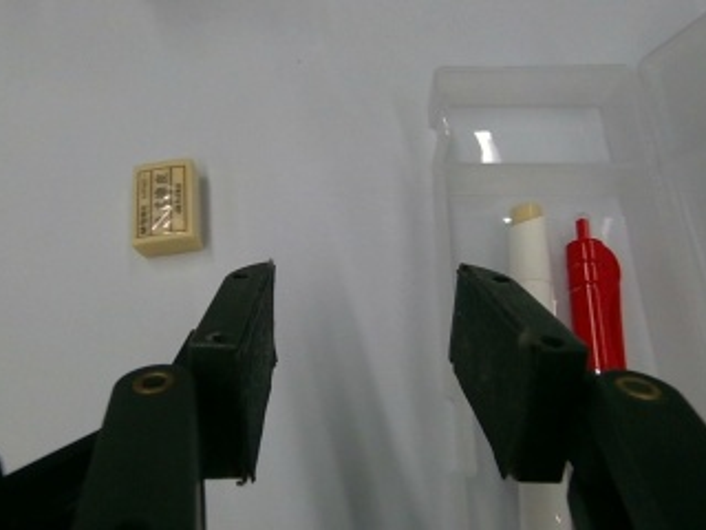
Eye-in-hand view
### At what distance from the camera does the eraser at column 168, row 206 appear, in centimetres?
Roughly 16.6 centimetres.

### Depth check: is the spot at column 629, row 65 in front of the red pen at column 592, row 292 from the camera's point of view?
no

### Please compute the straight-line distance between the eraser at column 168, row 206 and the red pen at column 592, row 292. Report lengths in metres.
It comes to 0.145 metres.

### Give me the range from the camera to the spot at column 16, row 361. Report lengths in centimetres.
It's about 15.9 centimetres away.

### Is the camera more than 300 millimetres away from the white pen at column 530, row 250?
no

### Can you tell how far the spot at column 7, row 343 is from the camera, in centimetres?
Close to 16.1 centimetres.

